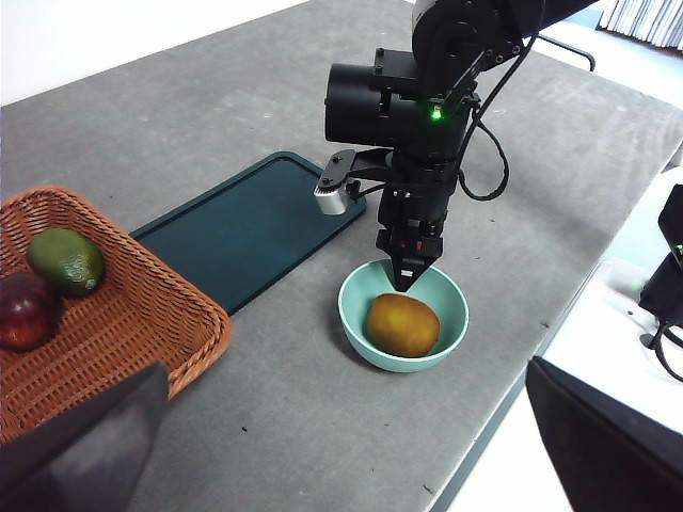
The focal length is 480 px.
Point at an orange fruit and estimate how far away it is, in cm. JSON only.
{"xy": [402, 325], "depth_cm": 44.3}
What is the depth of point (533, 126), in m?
0.78
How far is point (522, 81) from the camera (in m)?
0.89
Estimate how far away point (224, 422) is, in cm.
41.5
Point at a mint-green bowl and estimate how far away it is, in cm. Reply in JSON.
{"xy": [349, 309], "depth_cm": 47.1}
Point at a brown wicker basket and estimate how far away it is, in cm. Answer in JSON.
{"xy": [118, 321], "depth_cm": 46.5}
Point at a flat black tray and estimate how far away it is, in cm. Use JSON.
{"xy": [247, 228], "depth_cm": 57.3}
